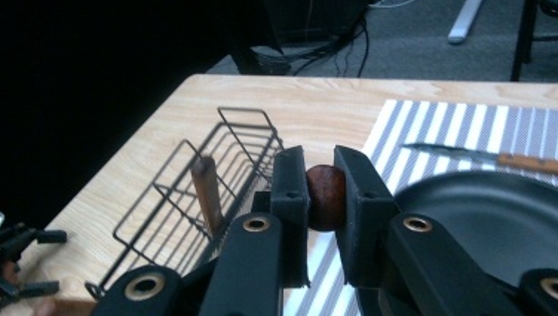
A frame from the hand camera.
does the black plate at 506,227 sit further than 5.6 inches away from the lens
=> yep
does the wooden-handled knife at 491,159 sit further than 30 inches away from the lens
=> nope
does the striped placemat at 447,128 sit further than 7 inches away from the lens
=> yep
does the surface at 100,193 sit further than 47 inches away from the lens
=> nope
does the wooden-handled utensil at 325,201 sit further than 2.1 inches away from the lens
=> yep
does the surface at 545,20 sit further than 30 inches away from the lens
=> yep
